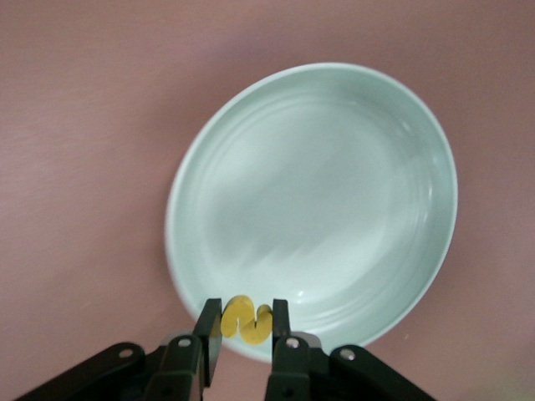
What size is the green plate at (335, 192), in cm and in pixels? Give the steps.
Physical size ≈ 16.5 cm
Edge pixels: (289, 303), (348, 64)
Apparent size = √((348 − 289)² + (303 − 64)²) = 246 px
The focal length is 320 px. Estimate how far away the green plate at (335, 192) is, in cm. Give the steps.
Depth = focal length × physical size ÷ apparent size = 320 × 16.5 ÷ 246 = 21.5 cm
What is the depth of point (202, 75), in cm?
19.2
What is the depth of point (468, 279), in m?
0.287
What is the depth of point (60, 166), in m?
0.184
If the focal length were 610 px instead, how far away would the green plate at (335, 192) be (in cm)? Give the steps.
Depth = focal length × physical size ÷ apparent size = 610 × 16.5 ÷ 246 = 40.9 cm
